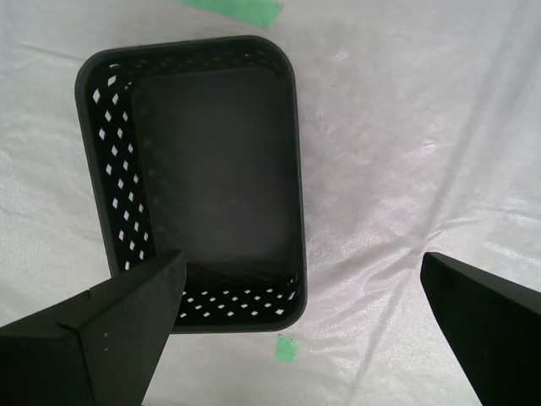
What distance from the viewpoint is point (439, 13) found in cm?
22.6

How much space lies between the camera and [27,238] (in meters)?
0.30

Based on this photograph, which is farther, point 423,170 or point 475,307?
point 423,170

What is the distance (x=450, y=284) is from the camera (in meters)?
0.09

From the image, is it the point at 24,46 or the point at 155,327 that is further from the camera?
the point at 24,46

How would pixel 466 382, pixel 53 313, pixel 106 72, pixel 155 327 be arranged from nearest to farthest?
pixel 53 313, pixel 155 327, pixel 106 72, pixel 466 382

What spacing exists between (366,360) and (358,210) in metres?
0.14

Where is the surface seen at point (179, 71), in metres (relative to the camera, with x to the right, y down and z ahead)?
(-0.071, -0.098, 0.239)

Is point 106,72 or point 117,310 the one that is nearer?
point 117,310

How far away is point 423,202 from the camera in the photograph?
260 mm

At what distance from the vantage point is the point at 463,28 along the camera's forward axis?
22.7 cm

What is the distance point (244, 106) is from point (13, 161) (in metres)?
0.20

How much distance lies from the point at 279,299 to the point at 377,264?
0.09 metres

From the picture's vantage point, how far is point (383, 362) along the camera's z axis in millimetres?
300

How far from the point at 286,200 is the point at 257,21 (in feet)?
0.44

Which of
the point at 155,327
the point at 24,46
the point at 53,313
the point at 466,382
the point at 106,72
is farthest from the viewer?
the point at 466,382

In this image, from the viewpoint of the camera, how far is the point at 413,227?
0.874 feet

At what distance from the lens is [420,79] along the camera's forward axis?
238mm

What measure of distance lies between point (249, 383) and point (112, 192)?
0.22m

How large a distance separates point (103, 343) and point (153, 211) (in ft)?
0.74

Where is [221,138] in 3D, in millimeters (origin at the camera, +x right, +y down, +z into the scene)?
(-43, -53, 259)

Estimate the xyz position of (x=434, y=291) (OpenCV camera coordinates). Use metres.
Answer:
(0.048, 0.026, 0.098)

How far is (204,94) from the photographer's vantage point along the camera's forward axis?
0.25m
